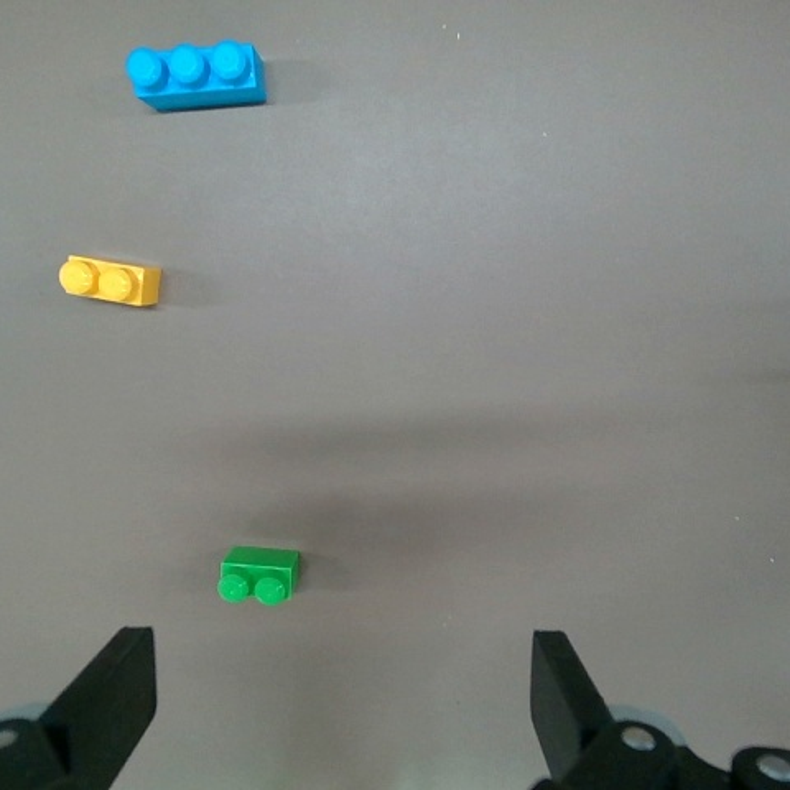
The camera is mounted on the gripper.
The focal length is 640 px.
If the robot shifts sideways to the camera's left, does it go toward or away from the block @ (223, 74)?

toward

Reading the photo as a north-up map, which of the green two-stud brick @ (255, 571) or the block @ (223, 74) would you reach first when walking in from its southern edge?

the green two-stud brick

